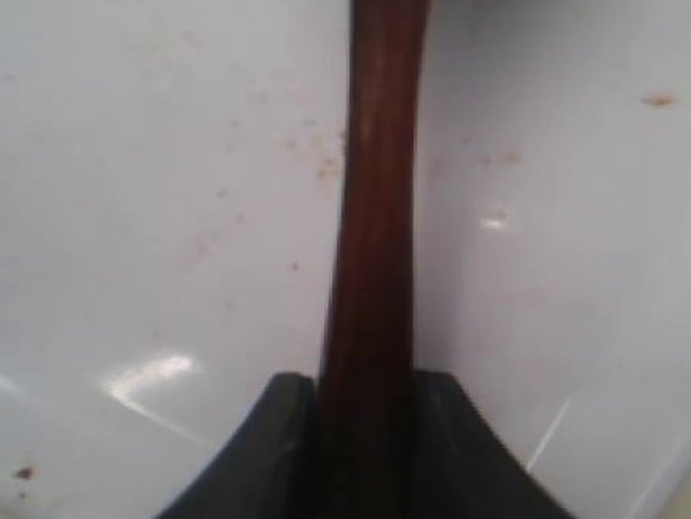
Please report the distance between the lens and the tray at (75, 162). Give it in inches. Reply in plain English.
From where the picture was taken, the tray at (75, 162) is about 5.0 inches away.

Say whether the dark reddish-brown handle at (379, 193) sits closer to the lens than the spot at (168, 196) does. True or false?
true

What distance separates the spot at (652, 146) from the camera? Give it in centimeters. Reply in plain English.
The depth of the spot at (652, 146) is 12.7 centimeters.

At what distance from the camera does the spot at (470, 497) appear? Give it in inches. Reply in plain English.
The spot at (470, 497) has a depth from the camera of 3.2 inches.

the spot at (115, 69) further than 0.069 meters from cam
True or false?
true

